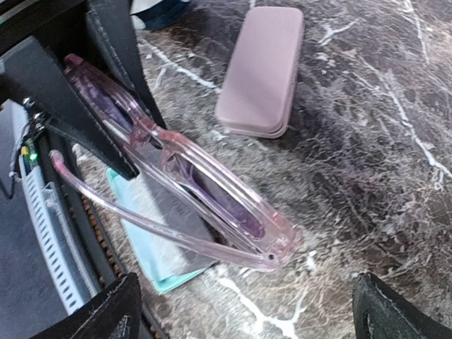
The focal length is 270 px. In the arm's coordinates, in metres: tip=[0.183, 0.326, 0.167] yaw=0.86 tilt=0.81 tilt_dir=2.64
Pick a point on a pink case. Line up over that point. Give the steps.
Pink case: pixel (254, 105)
Spot straight below the gripper: (283, 265)
Offset right in the image ≈ -0.019 m
Offset up in the image ≈ 0.150 m
Image right, in the arm's axes = (cos(yaw), sin(yaw)) = (cos(0.86), sin(0.86)) = (0.652, 0.758)
Image up, in the arm's axes = (-sin(yaw), cos(yaw)) = (-0.758, 0.652)
Move = offset right · image right + offset up · image up = -0.019 · (0.652, 0.758) + 0.150 · (-0.758, 0.652) = (-0.126, 0.083) m
New position = tip + move = (0.183, 0.326) + (-0.126, 0.083) = (0.057, 0.409) m
Distance to move = √((-0.126)² + 0.083²) = 0.151 m
Lined up already (within 0.02 m)? 0.151 ≥ 0.02, so no
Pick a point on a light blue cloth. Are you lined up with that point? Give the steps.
Light blue cloth: pixel (150, 262)
Spot straight below the gripper: (283, 265)
Offset right in the image ≈ -0.131 m
Offset up in the image ≈ -0.002 m
Image right, in the arm's axes = (cos(yaw), sin(yaw)) = (cos(0.86), sin(0.86)) = (0.652, 0.758)
Image up, in the arm's axes = (-sin(yaw), cos(yaw)) = (-0.758, 0.652)
Move = offset right · image right + offset up · image up = -0.131 · (0.652, 0.758) + (-0.002) · (-0.758, 0.652) = (-0.084, -0.101) m
New position = tip + move = (0.183, 0.326) + (-0.084, -0.101) = (0.099, 0.225) m
Distance to move = √((-0.084)² + (-0.101)²) = 0.131 m
Lined up (within 0.02 m)? 0.131 ≥ 0.02, so no
